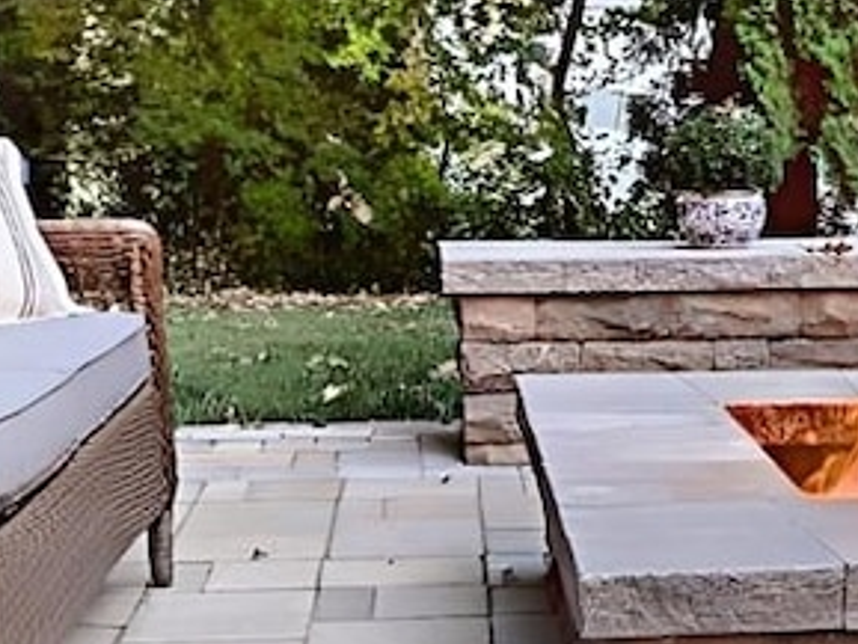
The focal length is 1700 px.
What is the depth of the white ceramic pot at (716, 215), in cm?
404.3
